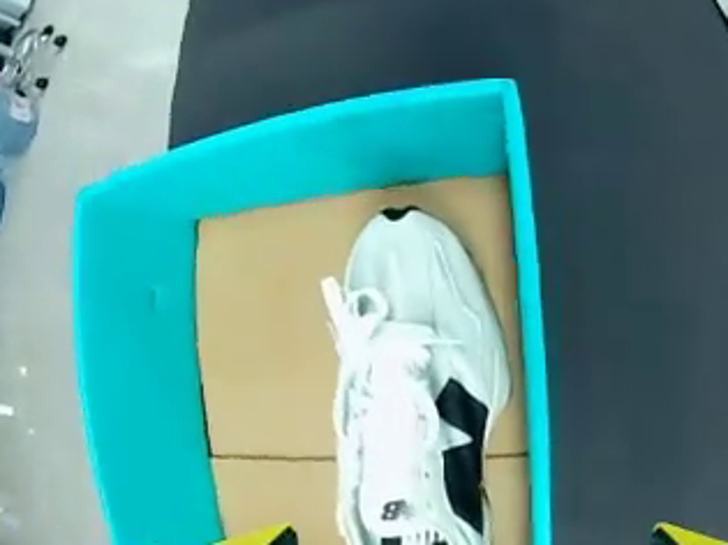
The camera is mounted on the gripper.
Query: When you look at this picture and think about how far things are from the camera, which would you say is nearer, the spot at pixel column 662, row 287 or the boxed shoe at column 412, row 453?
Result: The boxed shoe at column 412, row 453
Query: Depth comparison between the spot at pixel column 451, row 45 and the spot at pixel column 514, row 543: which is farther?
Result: The spot at pixel column 451, row 45
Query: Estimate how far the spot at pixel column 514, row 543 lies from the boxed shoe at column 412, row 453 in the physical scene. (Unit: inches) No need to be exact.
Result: 6 in
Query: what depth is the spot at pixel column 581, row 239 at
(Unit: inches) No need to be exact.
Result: 13 in
